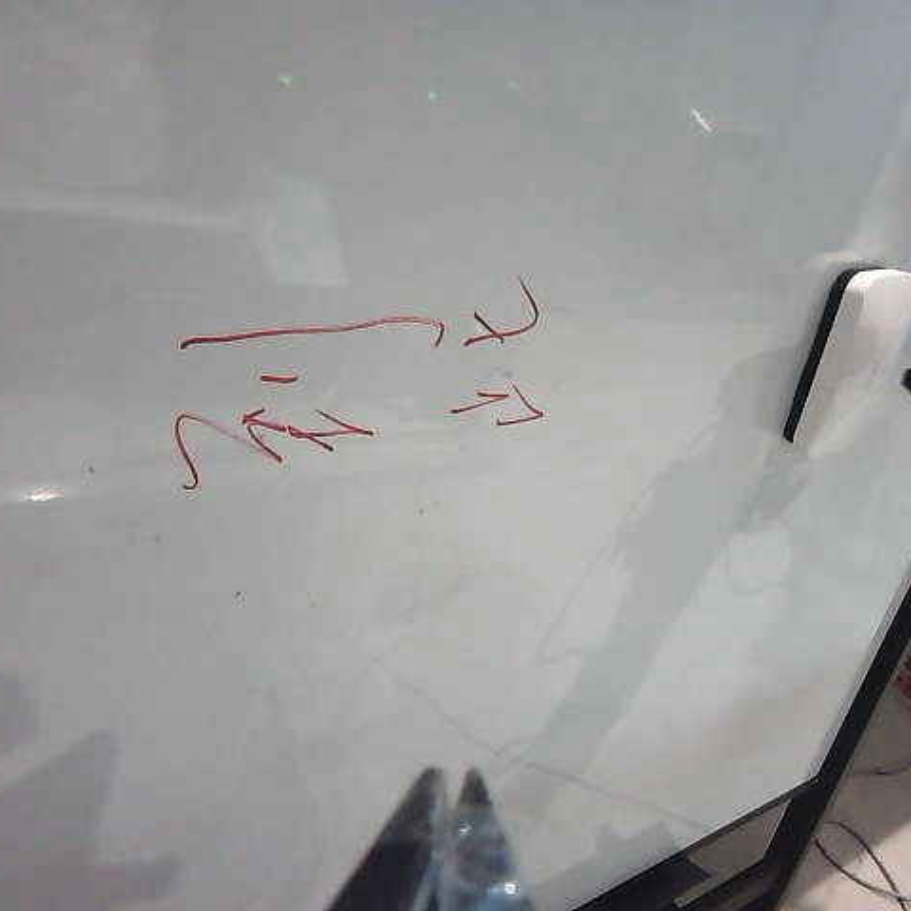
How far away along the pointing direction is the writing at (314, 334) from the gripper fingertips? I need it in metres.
0.262
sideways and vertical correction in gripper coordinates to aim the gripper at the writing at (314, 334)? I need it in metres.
left 0.083, then down 0.046
